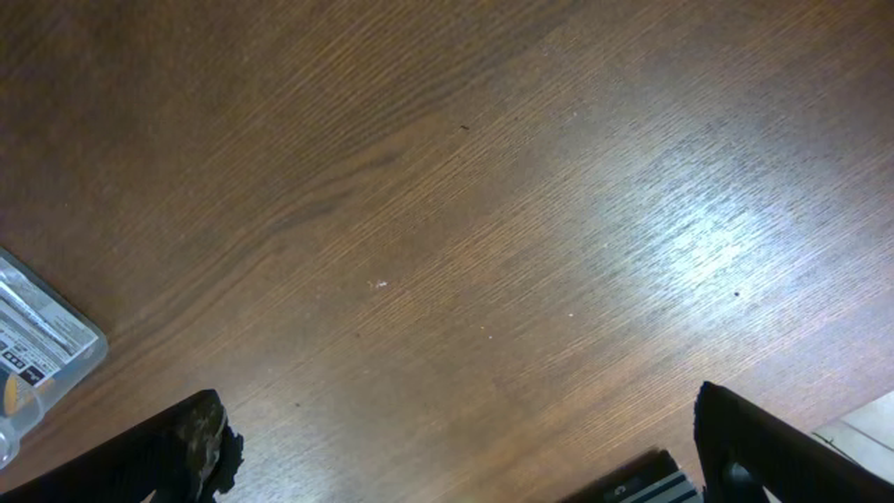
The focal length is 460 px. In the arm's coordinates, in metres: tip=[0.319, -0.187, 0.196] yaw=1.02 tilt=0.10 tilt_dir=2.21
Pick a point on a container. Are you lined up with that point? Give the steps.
Container: at (53, 347)
Going straight down, the gripper lands at: (433, 196)
Error right in the picture ≈ -0.236 m
Error up in the picture ≈ -0.085 m
Picture right, in the arm's axes = (cos(yaw), sin(yaw)) = (cos(1.02), sin(1.02)) = (0.523, 0.852)
Picture up, in the arm's axes = (-sin(yaw), cos(yaw)) = (-0.852, 0.523)
Move = error right × picture right + error up × picture up = -0.236 × (0.523, 0.852) + (-0.085) × (-0.852, 0.523) = (-0.051, -0.246) m
Target = tip + move = (0.319, -0.187) + (-0.051, -0.246) = (0.268, -0.433) m
Length of the move = √((-0.051)² + (-0.246)²) = 0.251 m
Lined up (within 0.02 m)? 0.251 ≥ 0.02, so no
